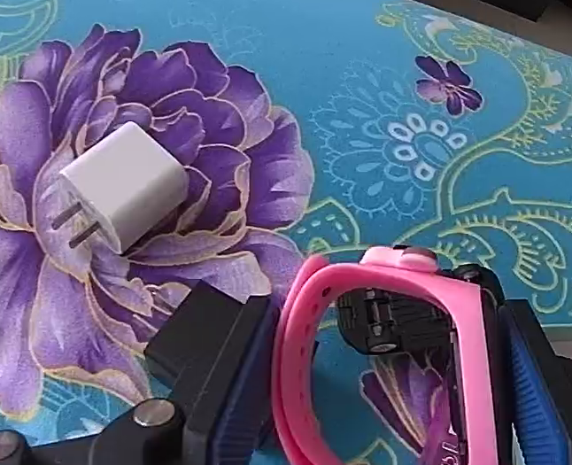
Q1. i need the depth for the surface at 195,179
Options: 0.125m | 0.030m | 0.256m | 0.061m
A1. 0.256m

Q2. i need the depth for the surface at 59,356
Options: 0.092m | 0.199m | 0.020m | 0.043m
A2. 0.199m

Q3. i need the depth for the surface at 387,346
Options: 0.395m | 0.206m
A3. 0.206m

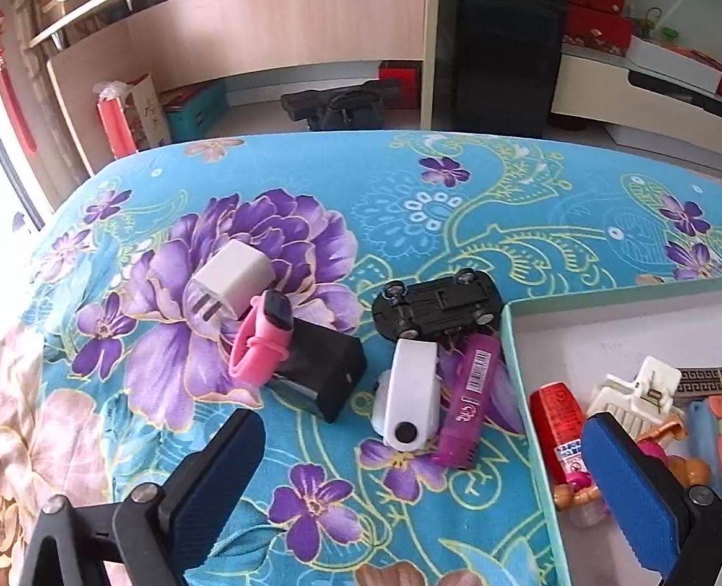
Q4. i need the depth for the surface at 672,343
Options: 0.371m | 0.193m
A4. 0.193m

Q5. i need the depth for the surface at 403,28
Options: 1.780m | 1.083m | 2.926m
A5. 1.083m

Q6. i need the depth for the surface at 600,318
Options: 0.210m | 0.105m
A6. 0.210m

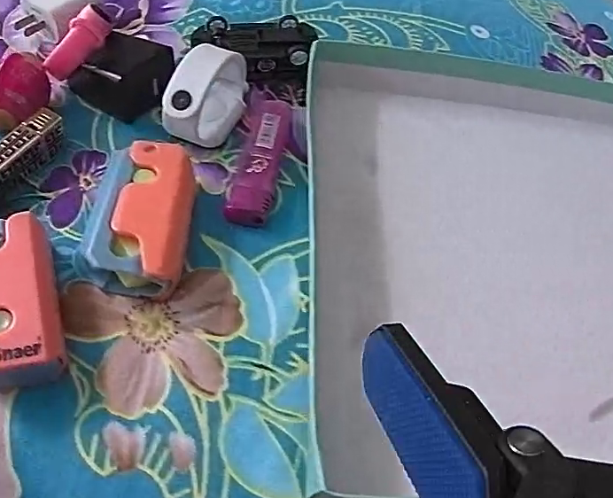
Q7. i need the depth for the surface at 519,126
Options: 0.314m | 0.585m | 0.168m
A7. 0.314m

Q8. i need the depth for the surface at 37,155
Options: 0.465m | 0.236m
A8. 0.236m

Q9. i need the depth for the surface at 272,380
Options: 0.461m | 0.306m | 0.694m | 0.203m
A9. 0.203m

